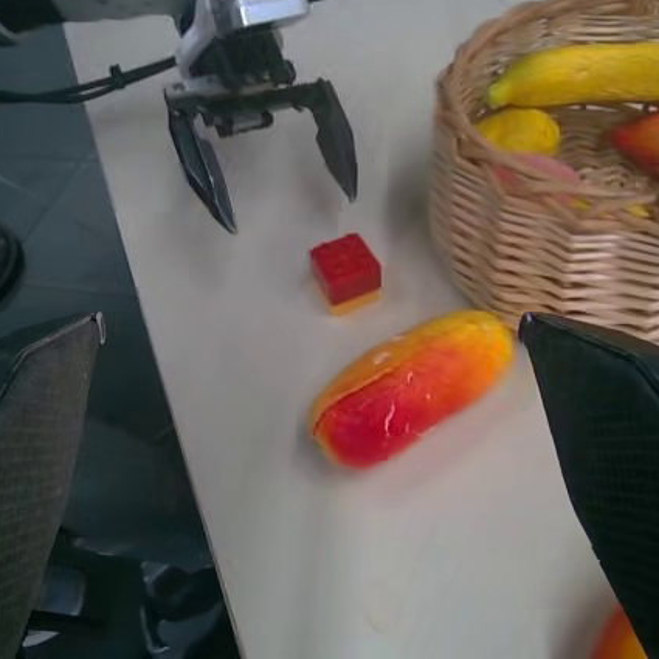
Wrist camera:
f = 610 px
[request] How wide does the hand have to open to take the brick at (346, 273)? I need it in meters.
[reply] Approx. 0.034m.
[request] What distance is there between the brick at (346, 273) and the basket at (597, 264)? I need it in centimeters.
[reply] Approx. 12.0cm.
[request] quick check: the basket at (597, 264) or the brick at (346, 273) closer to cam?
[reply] The basket.
